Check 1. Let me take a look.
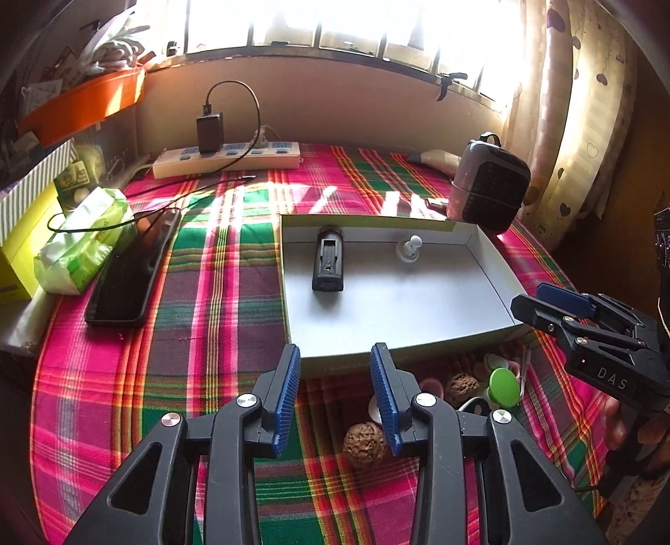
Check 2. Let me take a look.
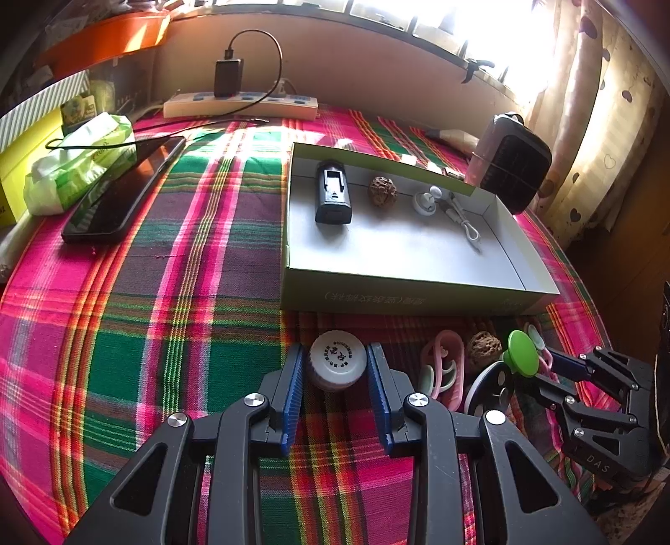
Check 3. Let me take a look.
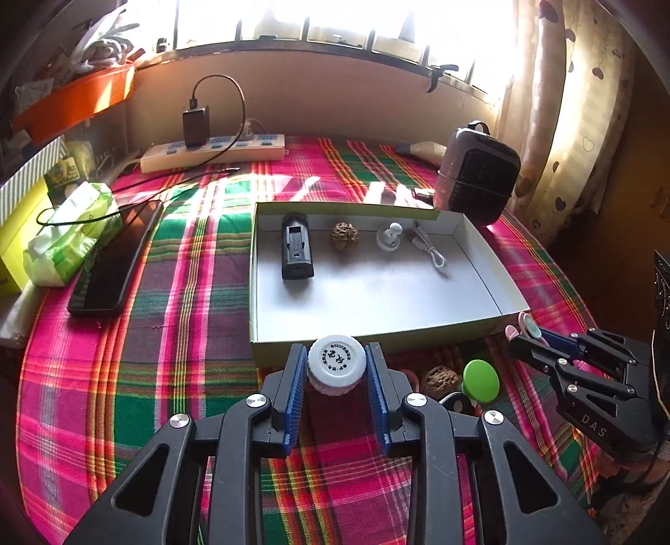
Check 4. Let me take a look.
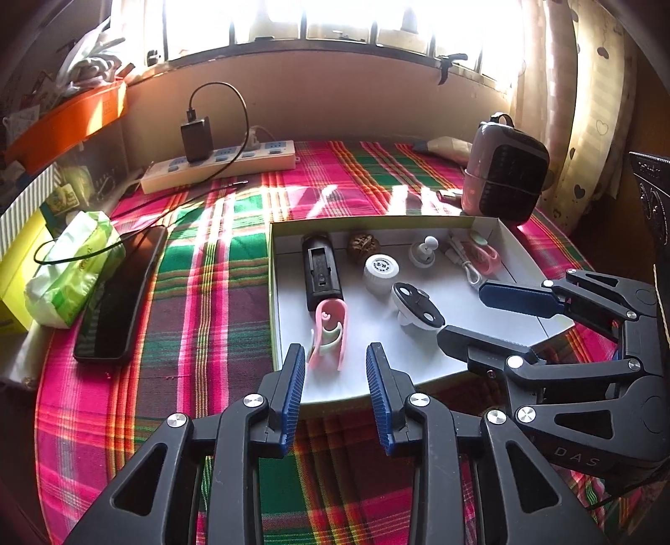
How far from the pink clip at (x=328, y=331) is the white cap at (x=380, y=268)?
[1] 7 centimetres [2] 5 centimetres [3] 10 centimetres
[1] 7 centimetres
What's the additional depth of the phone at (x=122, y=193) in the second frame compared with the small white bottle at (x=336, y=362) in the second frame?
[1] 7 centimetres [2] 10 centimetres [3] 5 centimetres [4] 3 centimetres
[3] 5 centimetres
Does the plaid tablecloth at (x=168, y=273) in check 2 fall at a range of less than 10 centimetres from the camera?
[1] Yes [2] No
[2] No
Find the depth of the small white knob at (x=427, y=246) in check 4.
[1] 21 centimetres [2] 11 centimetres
[1] 21 centimetres
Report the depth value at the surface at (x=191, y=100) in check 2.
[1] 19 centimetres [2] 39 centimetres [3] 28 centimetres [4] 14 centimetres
[3] 28 centimetres
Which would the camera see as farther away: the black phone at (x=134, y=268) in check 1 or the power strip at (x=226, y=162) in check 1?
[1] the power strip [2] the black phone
[1] the power strip
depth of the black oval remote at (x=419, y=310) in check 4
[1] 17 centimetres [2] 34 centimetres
[1] 17 centimetres
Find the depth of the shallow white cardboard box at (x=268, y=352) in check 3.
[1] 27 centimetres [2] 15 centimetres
[2] 15 centimetres
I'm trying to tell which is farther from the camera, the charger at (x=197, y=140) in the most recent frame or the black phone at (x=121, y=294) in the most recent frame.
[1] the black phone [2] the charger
[2] the charger
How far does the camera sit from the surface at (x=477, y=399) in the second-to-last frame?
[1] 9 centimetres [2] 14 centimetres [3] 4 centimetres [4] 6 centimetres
[2] 14 centimetres
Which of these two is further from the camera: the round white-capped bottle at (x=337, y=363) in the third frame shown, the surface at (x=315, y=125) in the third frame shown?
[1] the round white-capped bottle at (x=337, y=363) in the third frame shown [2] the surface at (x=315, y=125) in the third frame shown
[2] the surface at (x=315, y=125) in the third frame shown
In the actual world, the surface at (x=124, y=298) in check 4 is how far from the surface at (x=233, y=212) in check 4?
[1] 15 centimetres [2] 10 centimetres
[1] 15 centimetres
